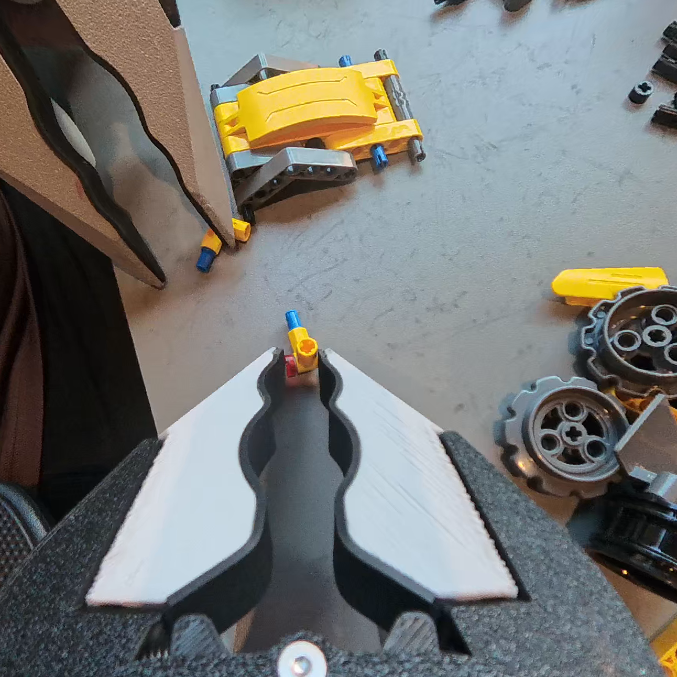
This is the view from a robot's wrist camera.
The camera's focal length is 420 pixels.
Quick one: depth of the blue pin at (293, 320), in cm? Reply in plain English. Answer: Relative to the camera, the blue pin at (293, 320) sits at a depth of 15.7 cm.
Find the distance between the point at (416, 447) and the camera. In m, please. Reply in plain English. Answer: The estimated depth of the point at (416, 447) from the camera is 0.092 m.
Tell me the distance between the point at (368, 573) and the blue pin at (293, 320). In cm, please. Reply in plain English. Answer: In the real scene, the point at (368, 573) and the blue pin at (293, 320) are separated by 10.4 cm, point to point.
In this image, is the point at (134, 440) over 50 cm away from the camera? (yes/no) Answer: No.
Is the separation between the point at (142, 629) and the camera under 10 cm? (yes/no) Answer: Yes.
